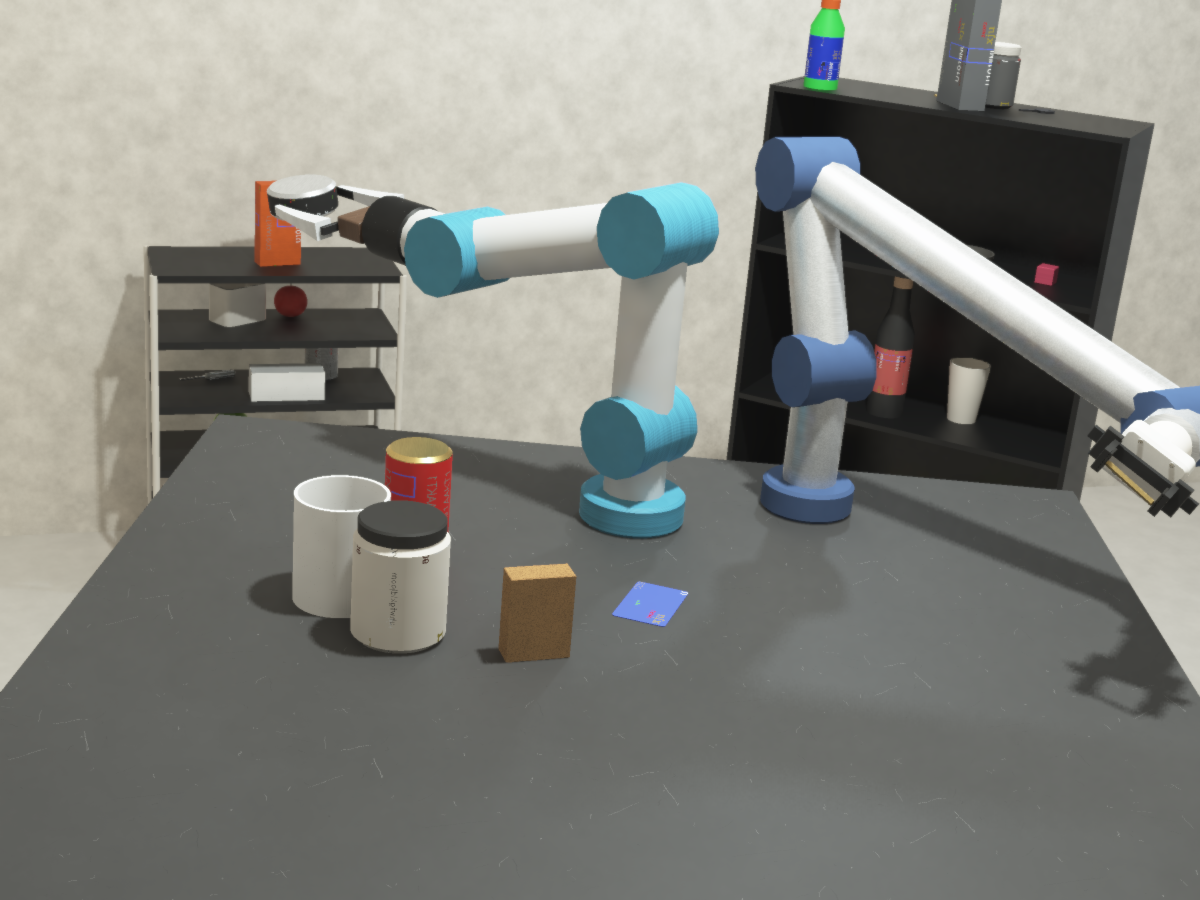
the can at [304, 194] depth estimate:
2.00 meters
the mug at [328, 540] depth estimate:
1.52 meters
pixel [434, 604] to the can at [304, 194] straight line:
0.72 meters
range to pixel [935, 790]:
1.34 meters
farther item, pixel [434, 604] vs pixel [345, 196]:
pixel [345, 196]
